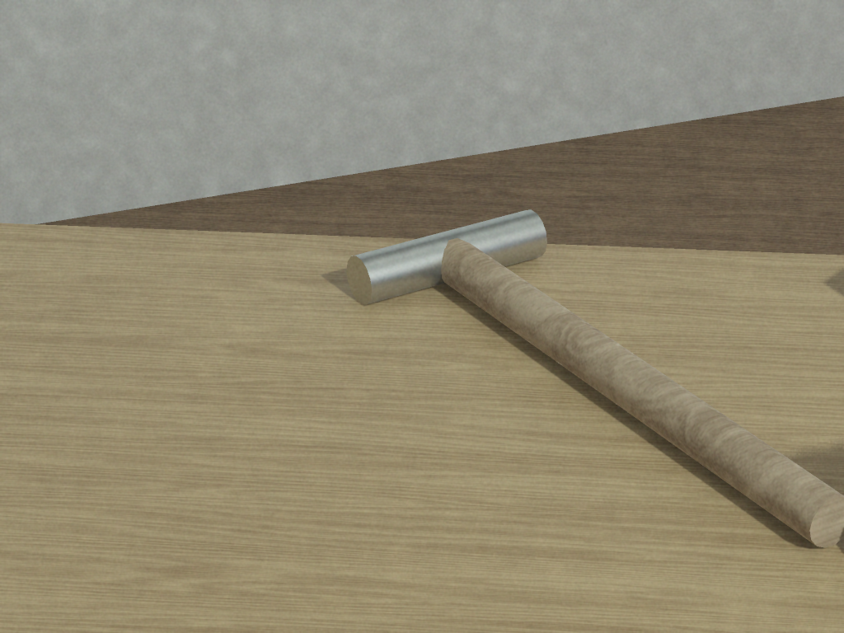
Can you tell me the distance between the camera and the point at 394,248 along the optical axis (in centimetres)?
131.6

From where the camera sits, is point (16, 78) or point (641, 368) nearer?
point (641, 368)

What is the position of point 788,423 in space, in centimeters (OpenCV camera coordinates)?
(17.6, 5.1, 119.6)

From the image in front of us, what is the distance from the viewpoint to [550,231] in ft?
11.574

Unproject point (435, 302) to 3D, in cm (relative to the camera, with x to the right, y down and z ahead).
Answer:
(0.7, -0.7, 131.7)

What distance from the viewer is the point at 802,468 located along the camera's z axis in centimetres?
111.1

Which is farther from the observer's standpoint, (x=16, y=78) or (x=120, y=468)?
(x=16, y=78)

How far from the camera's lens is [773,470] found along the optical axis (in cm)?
110.9

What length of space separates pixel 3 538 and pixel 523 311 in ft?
0.982

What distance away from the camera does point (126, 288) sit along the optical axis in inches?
52.65

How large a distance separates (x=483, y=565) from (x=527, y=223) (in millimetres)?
307

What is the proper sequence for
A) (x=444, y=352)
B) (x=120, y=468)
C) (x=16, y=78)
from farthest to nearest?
(x=16, y=78) → (x=444, y=352) → (x=120, y=468)

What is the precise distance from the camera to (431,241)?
4.341 feet

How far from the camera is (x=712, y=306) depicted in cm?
131.0

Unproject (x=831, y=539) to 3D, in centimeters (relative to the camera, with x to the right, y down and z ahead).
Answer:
(18.0, 9.8, 109.4)

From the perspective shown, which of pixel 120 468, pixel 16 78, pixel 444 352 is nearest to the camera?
pixel 120 468

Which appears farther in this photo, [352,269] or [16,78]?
[16,78]

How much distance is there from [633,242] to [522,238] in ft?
7.092

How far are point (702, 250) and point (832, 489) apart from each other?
30.0 centimetres

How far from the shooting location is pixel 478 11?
3.678 m

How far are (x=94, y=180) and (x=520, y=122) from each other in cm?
66.2

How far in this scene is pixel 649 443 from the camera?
3.874ft

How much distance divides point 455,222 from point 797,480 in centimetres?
246.9
